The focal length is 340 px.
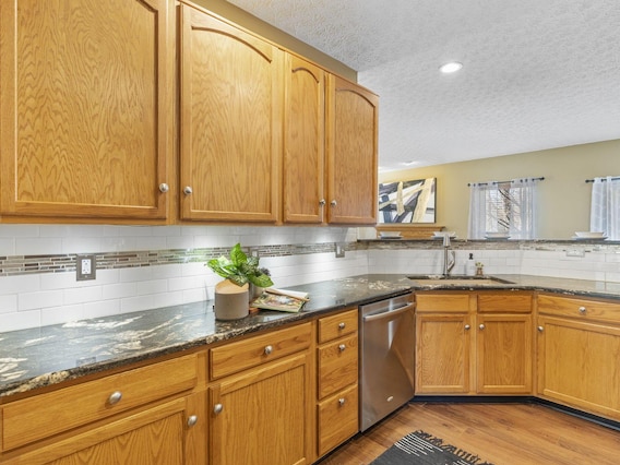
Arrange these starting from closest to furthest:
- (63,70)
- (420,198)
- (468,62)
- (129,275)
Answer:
(63,70) → (129,275) → (468,62) → (420,198)

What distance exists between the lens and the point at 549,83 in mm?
2772

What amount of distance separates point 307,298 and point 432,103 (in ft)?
8.08

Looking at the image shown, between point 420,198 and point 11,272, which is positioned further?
point 420,198

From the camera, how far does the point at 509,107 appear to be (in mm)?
3354

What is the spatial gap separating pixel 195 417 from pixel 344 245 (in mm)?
1835

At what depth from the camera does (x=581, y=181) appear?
4747 mm

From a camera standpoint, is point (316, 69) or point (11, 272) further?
point (316, 69)

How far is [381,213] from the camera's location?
7.27m

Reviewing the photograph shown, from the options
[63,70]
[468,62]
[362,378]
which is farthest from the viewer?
[468,62]

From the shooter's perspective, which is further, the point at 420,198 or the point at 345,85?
the point at 420,198

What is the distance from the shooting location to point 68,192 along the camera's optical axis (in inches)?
48.7

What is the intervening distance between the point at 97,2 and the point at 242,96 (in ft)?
2.12

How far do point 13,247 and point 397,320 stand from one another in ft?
6.63

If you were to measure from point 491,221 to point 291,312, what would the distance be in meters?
5.18

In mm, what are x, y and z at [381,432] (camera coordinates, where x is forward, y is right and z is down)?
(2177, 458, 1275)

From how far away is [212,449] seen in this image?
1.36 m

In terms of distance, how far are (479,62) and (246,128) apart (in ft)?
6.16

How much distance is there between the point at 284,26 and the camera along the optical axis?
2.15 meters

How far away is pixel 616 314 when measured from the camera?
211 centimetres

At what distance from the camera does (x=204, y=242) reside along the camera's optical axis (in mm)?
1980

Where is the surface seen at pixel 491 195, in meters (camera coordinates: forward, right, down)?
(5.75, 3.10, -0.62)

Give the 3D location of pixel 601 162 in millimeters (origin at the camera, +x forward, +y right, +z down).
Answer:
(4543, 3980, -959)
